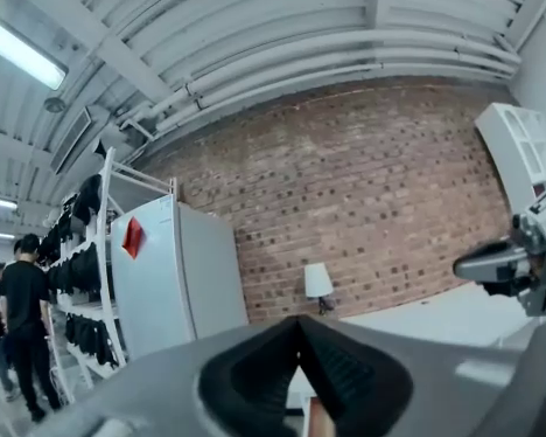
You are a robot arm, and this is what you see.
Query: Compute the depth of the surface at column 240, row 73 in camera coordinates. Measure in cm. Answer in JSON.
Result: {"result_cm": 110.7}
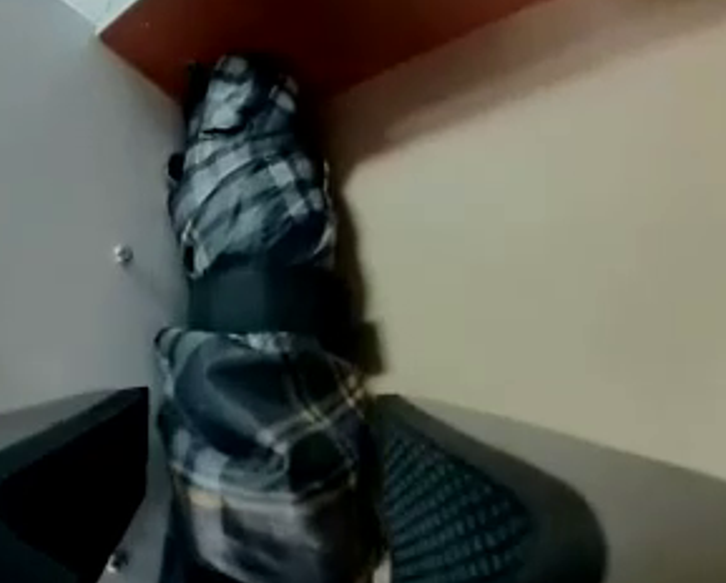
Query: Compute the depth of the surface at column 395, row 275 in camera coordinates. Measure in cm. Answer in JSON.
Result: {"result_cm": 14.8}
